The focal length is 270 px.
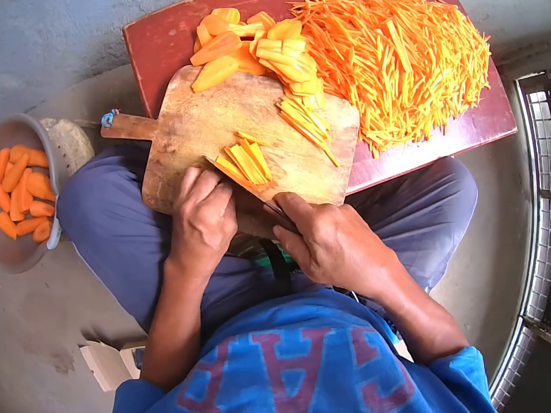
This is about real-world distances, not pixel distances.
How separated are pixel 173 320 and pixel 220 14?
1.620 feet

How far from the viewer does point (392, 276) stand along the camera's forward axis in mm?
254

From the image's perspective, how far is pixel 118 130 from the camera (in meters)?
0.344

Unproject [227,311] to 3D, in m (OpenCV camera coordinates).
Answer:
(-0.068, 0.154, 0.362)

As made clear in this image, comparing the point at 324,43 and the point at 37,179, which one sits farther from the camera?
the point at 37,179

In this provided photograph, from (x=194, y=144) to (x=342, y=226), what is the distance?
233 millimetres

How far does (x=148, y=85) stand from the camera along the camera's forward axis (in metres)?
0.368

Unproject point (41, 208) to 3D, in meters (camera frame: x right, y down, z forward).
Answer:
(-0.529, -0.011, 0.428)

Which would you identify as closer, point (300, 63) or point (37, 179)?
point (300, 63)

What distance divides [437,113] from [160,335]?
608mm

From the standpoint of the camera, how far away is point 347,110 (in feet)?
1.249

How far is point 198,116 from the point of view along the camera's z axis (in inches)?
14.07

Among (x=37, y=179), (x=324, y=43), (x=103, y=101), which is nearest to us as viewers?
(x=324, y=43)

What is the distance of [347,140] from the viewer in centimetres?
38.3

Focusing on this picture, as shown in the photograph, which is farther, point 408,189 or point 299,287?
point 408,189

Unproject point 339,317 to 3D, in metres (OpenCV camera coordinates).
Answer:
(0.083, 0.134, 0.300)

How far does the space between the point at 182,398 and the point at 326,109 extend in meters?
0.420

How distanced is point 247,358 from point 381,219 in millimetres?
333

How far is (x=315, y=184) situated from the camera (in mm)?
382

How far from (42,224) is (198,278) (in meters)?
0.458

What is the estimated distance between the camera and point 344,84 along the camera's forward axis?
14.66 inches

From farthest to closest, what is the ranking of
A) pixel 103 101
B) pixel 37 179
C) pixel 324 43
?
1. pixel 103 101
2. pixel 37 179
3. pixel 324 43

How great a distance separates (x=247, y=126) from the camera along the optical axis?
14.48 inches
